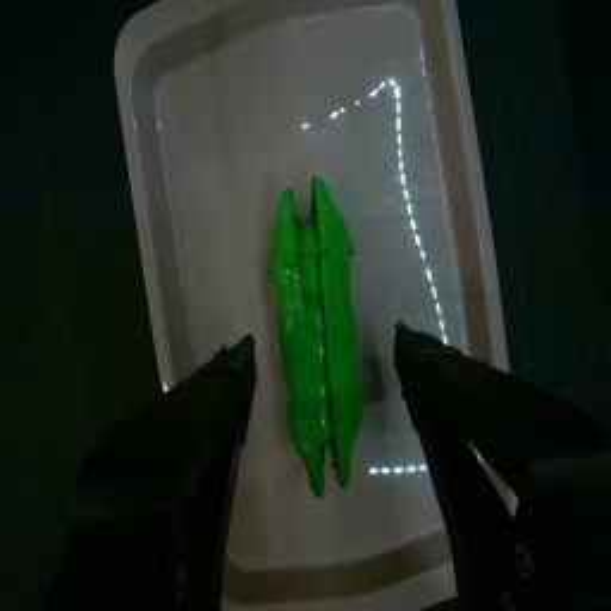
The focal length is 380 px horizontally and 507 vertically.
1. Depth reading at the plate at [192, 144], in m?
0.175 meters
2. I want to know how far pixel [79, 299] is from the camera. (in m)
0.186 meters
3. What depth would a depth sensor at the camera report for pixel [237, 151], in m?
0.173 meters
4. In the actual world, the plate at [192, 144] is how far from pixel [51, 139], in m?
0.075 meters
